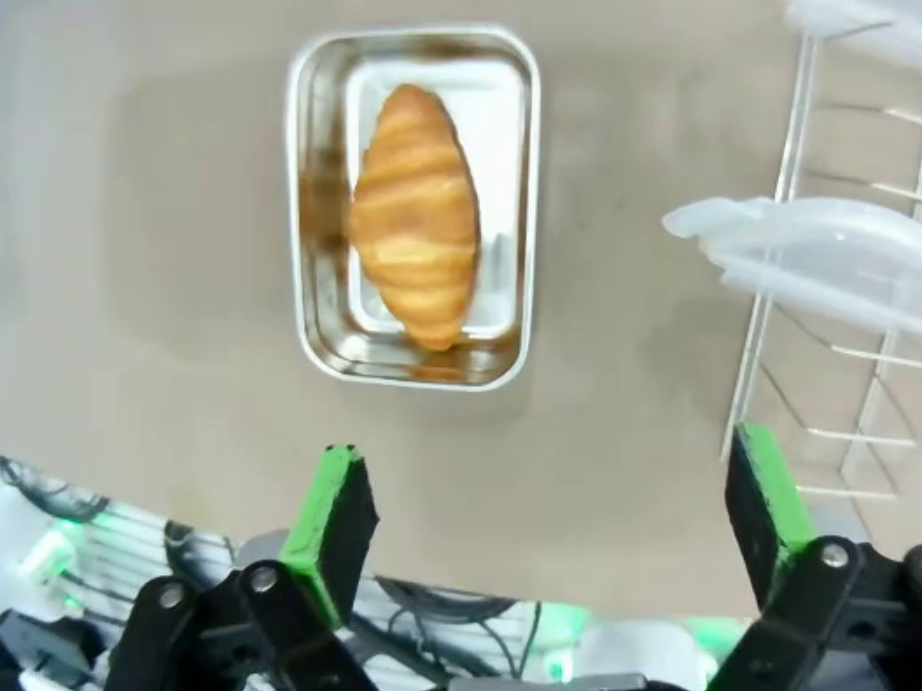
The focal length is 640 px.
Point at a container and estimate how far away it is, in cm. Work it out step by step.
Pixel: (485, 77)
Opposite edges: (413, 28), (413, 383)
Apparent size = 383 − 28 = 355 px
Physical size ≈ 19.5 cm
Depth = focal length × physical size / apparent size = 640 × 19.5 / 355 = 35.2 cm
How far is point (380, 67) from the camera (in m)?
0.344
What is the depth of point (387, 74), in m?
0.344
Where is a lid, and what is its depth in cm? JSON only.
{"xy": [905, 258], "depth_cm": 19.7}
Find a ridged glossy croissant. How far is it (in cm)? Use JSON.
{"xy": [415, 209], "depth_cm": 31.9}
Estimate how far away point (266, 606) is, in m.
0.083
